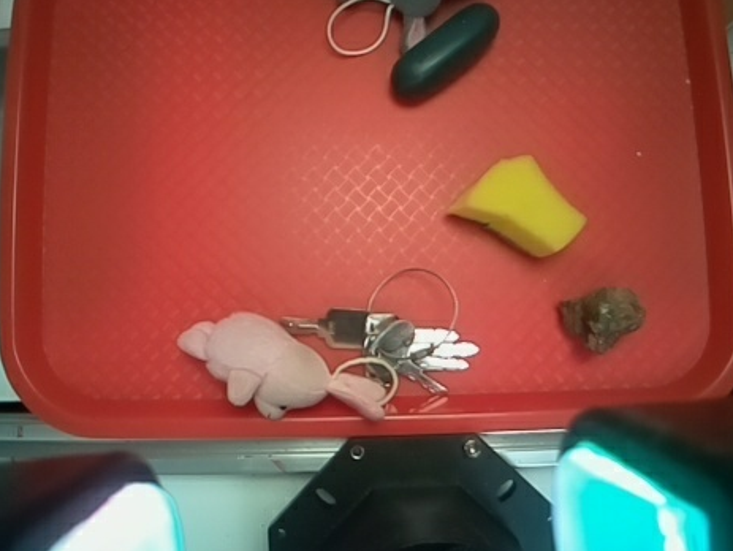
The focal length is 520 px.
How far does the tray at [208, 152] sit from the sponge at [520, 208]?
approx. 18.0 centimetres
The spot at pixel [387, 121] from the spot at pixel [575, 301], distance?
approx. 14.9 centimetres
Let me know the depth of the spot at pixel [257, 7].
approx. 31.4 centimetres
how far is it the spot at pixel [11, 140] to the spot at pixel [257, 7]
approx. 16.2 centimetres
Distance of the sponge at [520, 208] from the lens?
approx. 28.2 centimetres
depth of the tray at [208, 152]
approx. 30.5 centimetres
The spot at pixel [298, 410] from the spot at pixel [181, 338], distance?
approx. 7.5 centimetres
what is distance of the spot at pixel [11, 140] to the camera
approx. 29.2 centimetres
